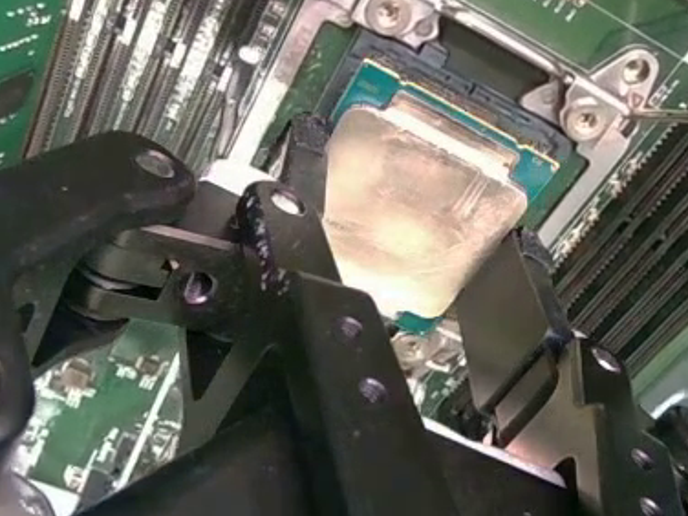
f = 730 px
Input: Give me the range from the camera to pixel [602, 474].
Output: 8.8 cm from the camera.
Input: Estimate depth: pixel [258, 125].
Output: Approximately 15.5 cm.
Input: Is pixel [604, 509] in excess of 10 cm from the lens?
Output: No.
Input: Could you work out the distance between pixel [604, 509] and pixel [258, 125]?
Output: Looks like 10.4 cm.
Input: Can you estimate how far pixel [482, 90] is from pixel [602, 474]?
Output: 8.5 cm or so.
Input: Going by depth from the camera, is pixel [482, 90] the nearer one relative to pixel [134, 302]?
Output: No.
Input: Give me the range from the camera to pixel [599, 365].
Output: Close to 11.8 cm.
